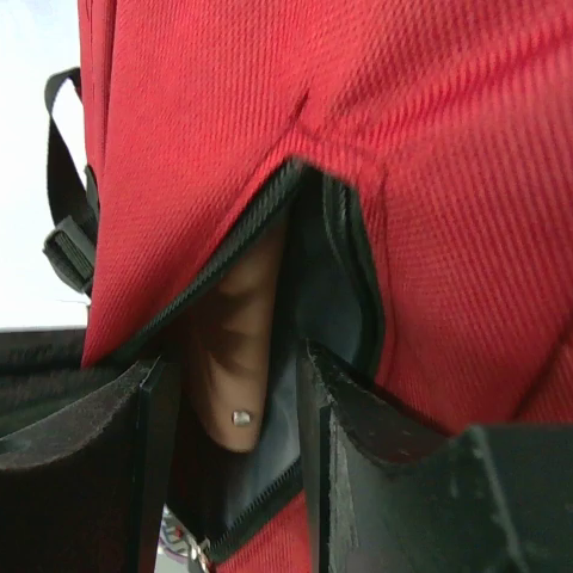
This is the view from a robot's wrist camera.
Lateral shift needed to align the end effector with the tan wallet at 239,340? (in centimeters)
0.1 cm right.
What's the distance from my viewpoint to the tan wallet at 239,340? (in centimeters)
13.7 cm.
